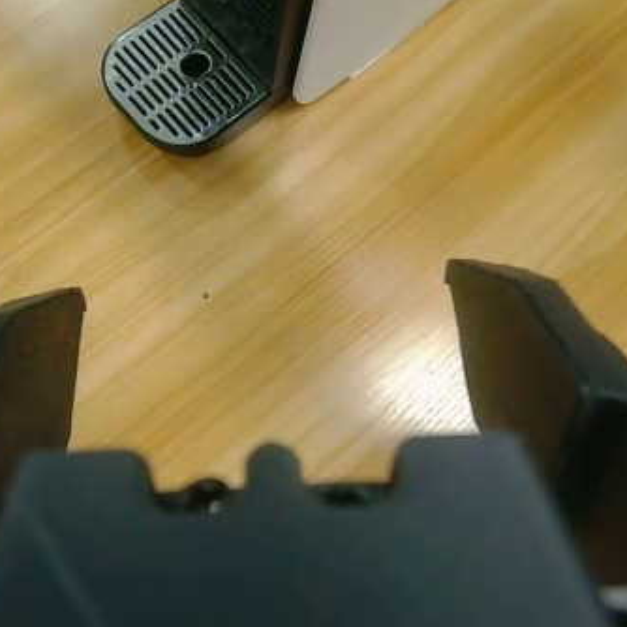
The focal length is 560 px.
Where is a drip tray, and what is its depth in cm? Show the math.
Location: (171, 72)
Opposite edges: (129, 29), (222, 130)
Size in pixels = √((222 - 129)² + (130 - 29)²) = 137 px
Actual size ≈ 8.3 cm
Distance = focal length × actual size / size in pixels = 560 × 8.3 / 137 = 33.9 cm
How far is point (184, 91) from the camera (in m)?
0.330
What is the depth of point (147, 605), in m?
0.046
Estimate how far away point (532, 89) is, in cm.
38.1
